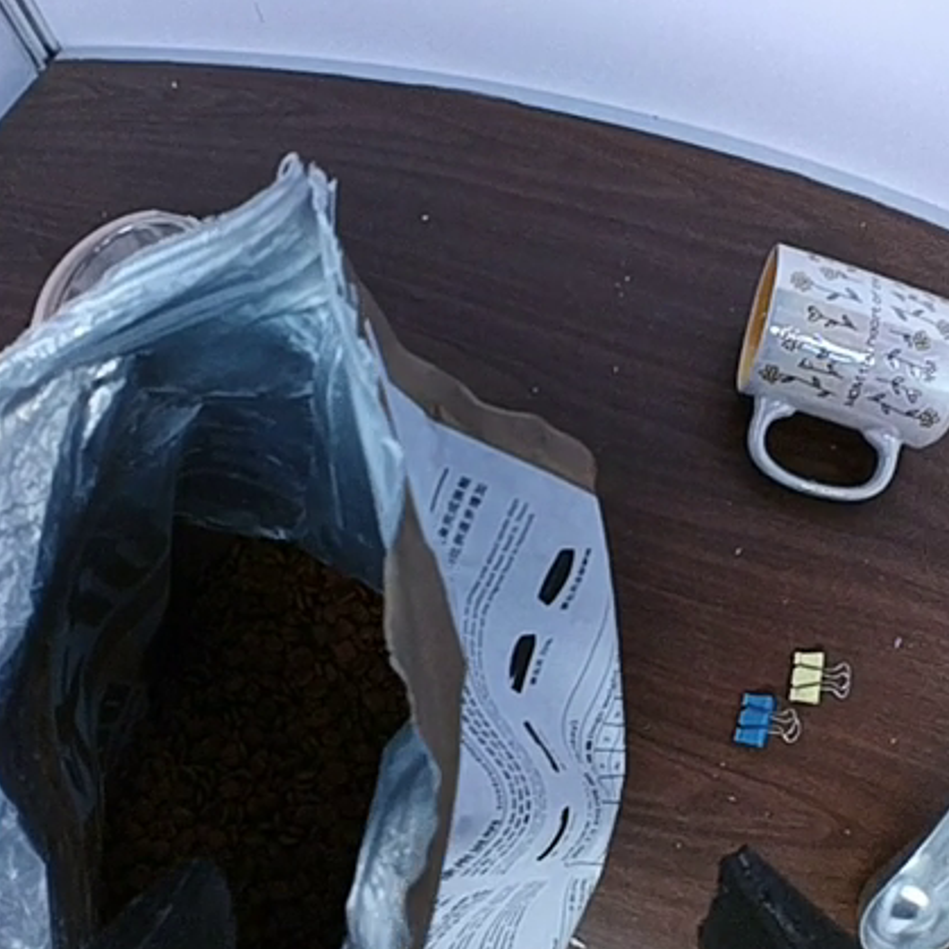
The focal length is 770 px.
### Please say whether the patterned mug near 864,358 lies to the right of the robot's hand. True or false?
true

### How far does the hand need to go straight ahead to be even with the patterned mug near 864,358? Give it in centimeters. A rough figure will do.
28 cm

